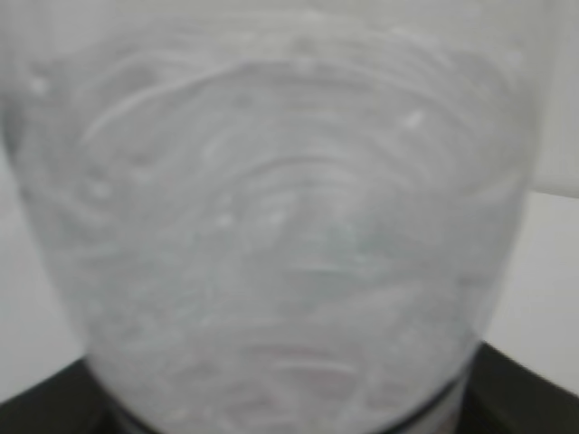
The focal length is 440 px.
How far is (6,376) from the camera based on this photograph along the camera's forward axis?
0.27m

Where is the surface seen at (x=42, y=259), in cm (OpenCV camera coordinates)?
(-20.2, 4.8, 36.5)

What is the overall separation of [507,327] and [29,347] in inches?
12.62

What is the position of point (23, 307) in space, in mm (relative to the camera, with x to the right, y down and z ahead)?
(-193, 77, 322)

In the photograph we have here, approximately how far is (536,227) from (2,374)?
1.405 feet

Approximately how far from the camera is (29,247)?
37.9 cm

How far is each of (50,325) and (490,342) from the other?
11.75 inches

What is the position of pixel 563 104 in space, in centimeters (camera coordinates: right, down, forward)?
(24.3, -8.6, 40.0)

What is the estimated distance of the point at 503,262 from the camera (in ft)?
1.19

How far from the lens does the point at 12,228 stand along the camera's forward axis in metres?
0.40

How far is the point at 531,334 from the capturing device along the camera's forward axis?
30.3 cm

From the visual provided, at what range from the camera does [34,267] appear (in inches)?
14.12

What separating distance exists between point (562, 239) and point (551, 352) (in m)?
0.14

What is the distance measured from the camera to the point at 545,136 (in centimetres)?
42.2

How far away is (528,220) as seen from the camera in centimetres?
41.3

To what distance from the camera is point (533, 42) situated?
0.38 m
